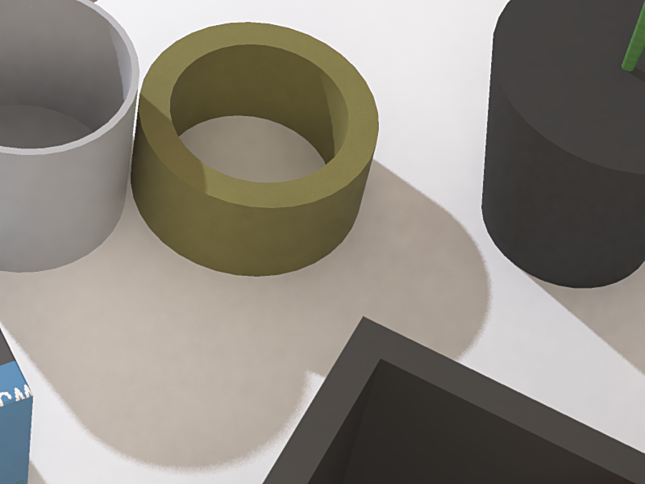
[request] Give the depth of the spot at (69, 176) relative to the camera. In millimeters, please.
[reply] 822 millimetres.
[request] how far away is the spot at (286, 68) from the camera in this shot
In millimeters, please.
[reply] 905 millimetres.
[request] So how far away from us is the spot at (355, 73) in this picture? In millimeters, please.
[reply] 894 millimetres.
[request] How far does the spot at (207, 198) lie from the point of view of this shot? In millimeters, please.
[reply] 845 millimetres.
